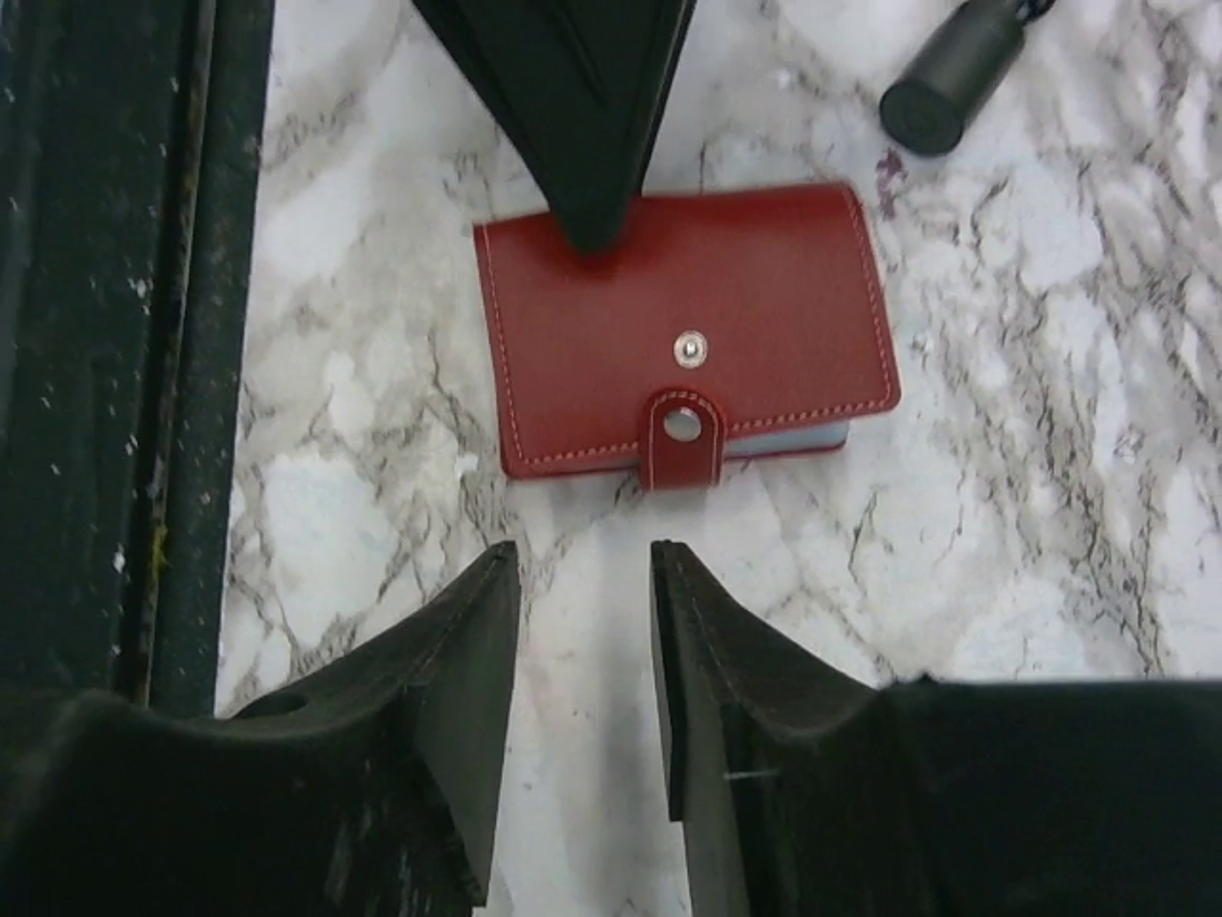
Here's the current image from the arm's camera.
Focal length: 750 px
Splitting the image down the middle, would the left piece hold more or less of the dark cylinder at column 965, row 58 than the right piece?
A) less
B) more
A)

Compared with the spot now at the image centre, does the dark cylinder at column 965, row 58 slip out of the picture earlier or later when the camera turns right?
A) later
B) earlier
A)

